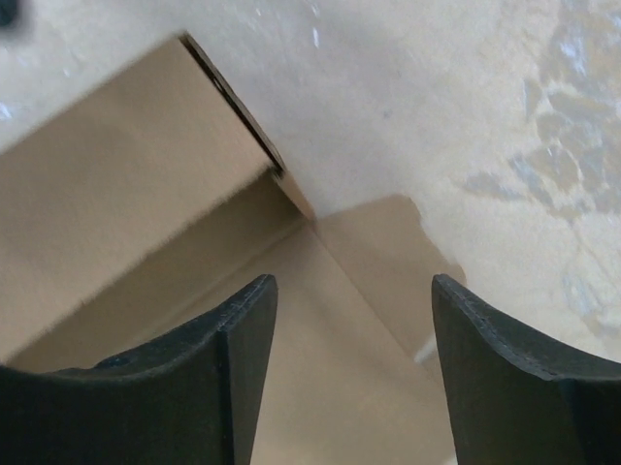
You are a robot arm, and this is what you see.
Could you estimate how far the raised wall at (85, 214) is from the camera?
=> 11.9 centimetres
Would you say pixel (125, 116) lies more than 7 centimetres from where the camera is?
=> Yes
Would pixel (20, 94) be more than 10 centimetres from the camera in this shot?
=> Yes
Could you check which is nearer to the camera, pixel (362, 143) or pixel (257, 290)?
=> Pixel (257, 290)
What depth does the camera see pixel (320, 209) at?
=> 21.3 centimetres
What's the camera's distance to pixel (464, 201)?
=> 21.1 centimetres
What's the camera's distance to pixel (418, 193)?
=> 21.2 centimetres
